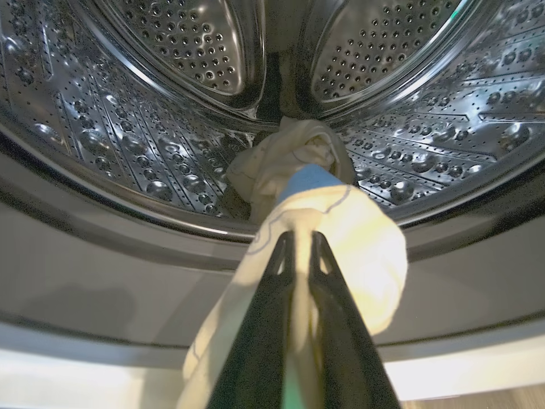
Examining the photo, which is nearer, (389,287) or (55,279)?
(389,287)

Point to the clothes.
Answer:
(288, 150)

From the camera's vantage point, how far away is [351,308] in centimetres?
6.4

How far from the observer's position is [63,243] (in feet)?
0.499

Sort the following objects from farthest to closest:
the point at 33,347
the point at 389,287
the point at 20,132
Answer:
the point at 20,132 → the point at 33,347 → the point at 389,287

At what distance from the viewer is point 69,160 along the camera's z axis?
0.184 m

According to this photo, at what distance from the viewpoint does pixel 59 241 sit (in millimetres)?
152

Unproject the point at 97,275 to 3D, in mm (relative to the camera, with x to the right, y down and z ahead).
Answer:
(-91, 37, 154)

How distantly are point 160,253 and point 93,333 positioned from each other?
0.181 ft

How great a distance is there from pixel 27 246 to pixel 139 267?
5.3 centimetres

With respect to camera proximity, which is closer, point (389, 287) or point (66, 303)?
point (389, 287)

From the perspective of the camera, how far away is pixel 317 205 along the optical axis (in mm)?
101

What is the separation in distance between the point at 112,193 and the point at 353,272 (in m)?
0.172

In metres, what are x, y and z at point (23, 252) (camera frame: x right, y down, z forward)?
(-0.115, 0.022, 0.136)

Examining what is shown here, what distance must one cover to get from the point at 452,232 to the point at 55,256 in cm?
20.9

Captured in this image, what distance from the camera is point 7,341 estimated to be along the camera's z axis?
12.1 cm

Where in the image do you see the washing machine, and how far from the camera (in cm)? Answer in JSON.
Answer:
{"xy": [168, 250], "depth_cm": 18.7}

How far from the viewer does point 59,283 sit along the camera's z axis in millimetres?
140

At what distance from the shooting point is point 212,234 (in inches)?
8.10

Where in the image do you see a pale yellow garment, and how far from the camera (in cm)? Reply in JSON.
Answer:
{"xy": [356, 245], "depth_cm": 9.4}
